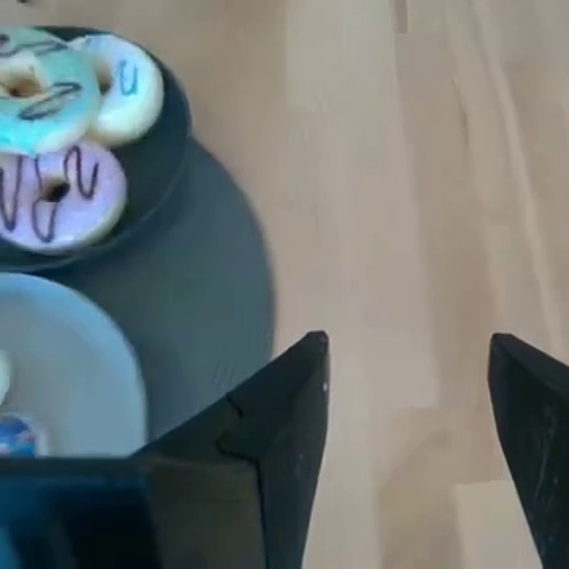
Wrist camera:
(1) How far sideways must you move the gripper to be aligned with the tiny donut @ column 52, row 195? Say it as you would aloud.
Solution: Left: eight inches.
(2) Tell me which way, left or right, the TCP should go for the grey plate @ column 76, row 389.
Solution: Left.
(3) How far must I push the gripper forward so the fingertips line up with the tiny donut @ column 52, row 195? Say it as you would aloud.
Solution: Nine inches.
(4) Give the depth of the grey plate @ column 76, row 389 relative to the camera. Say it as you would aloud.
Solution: Twelve inches.
